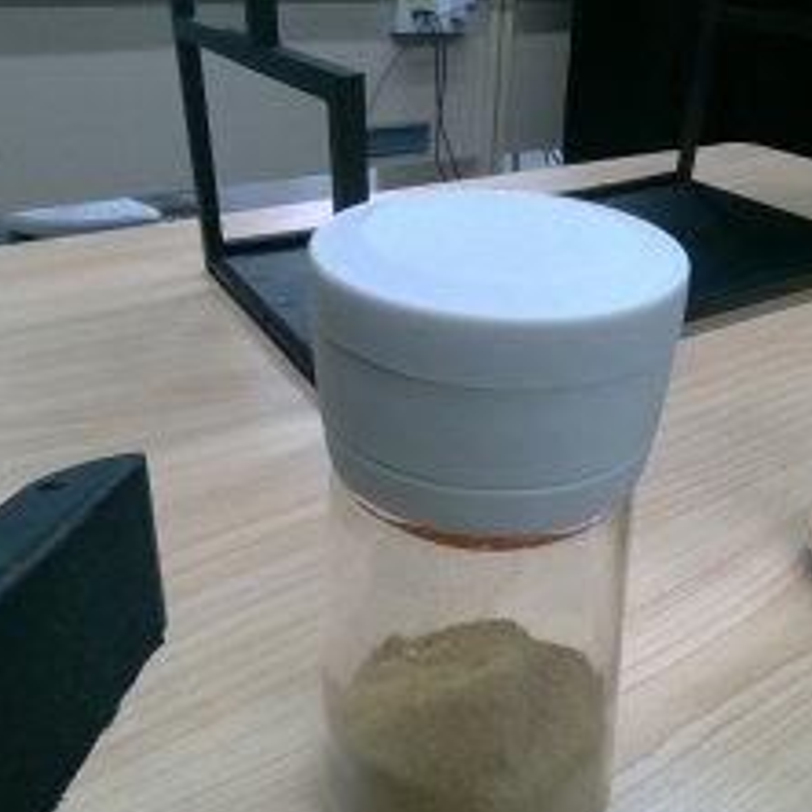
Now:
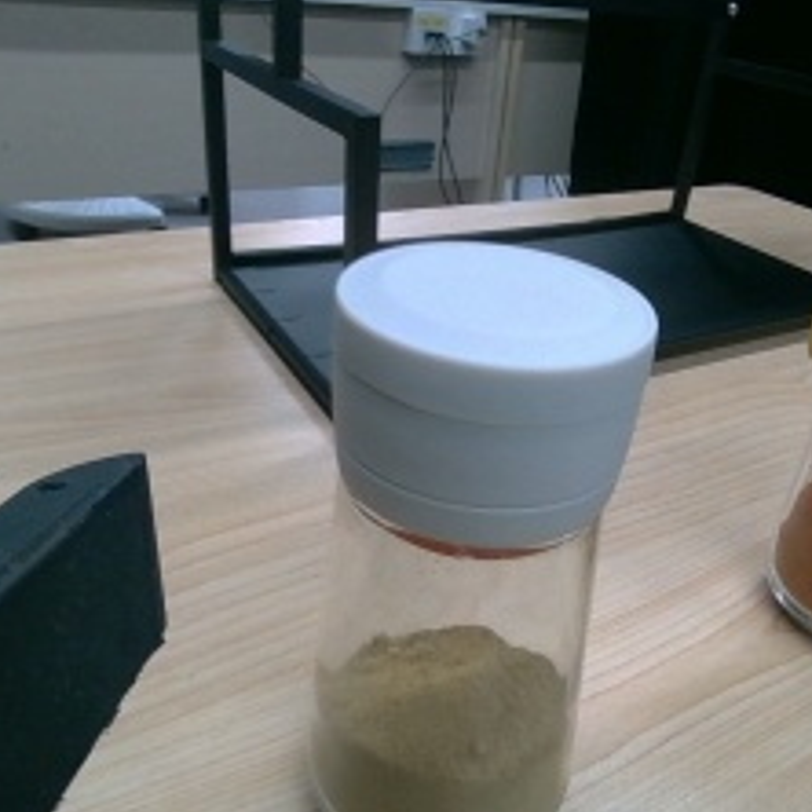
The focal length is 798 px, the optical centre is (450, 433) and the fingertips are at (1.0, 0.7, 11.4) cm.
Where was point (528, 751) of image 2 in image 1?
[564, 759]
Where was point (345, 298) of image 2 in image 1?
[320, 253]
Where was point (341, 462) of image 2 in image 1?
[333, 450]
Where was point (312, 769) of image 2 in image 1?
[327, 790]
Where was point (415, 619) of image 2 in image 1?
[430, 617]
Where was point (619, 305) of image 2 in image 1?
[641, 245]
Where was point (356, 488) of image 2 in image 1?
[351, 478]
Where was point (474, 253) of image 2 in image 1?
[470, 200]
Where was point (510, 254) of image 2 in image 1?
[510, 198]
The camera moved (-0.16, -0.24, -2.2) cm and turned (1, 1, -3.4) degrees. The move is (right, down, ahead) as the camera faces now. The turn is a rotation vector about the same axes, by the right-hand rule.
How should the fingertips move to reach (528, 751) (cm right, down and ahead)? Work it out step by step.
Same point in image 1: (564, 759)
Lens distortion: small
Without the rotation = (564, 759) rotated by (-1, -1, 3.4) degrees = (531, 780)
Shift in y = 780 − 751 = 29 px
Pixels from centre = 780 − 433 = 347 px
Depth = (focal length × move down − pixels from centre × move ahead) / shift = (798 × (-0.24) − 347 × (-2.2)) / 29 = (-191.52 − (-763.4)) / 29 = 571.88 / 29 = 19.7 cm
Right of the camera = (x − centre x) × depth / focal length = (528 − 450) × 19.7 / 798 = 1.9 cm
Down from the camera = (y − centre y) × depth / focal length = (751 − 433) × 19.7 / 798 = 7.9 cm
From the fingertips = (right, down, depth) − fingertips = (1.9, 7.9, 19.7) − (1.0, 0.7, 11.4) = (0.9, 7.2, 8.3) cm
Is that point where the fingertips would close? no
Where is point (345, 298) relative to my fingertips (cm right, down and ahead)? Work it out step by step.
Same point in image 1: (320, 253)
Lens distortion: small
Without the rotation = (320, 253) rotated by (-1, -1, 3.4) degrees = (317, 259)
Shift in y = 259 − 298 = -39 px
Pixels from centre = 259 − 433 = -174 px
Depth = (focal length × move down − pixels from centre × move ahead) / shift = (798 × (-0.24) − (-174) × (-2.2)) / (-39) = (-191.52 − 382.8) / (-39) = -574.32 / (-39) = 14.7 cm
Right of the camera = (x − centre x) × depth / focal length = (345 − 450) × 14.7 / 798 = -1.9 cm
Down from the camera = (y − centre y) × depth / focal length = (298 − 433) × 14.7 / 798 = -2.5 cm
From the fingertips = (right, down, depth) − fingertips = (-1.9, -2.5, 14.7) − (1.0, 0.7, 11.4) = (-2.9, -3.2, 3.3) cm
Is that point where the fingertips would close? no
